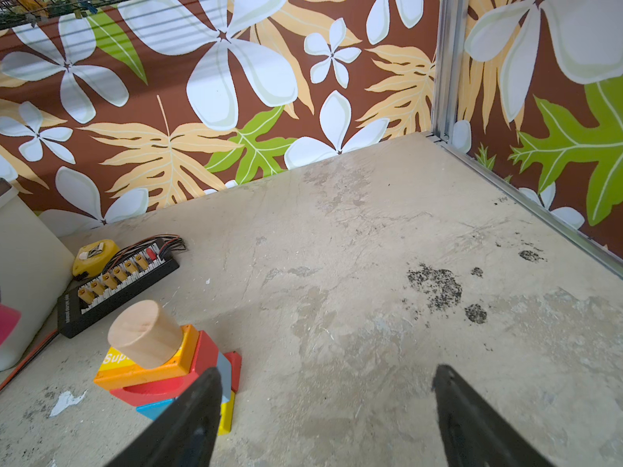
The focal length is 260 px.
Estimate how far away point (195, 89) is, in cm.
44.4
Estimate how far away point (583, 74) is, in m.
0.297
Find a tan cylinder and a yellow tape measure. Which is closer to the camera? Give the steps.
Tan cylinder: pixel (143, 334), depth: about 15.1 cm
Yellow tape measure: pixel (92, 252), depth: about 39.8 cm
Compare the depths: 15.1 < 39.8
Closer to the camera: tan cylinder
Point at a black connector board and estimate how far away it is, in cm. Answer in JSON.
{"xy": [115, 283], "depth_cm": 35.0}
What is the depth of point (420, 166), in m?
0.442
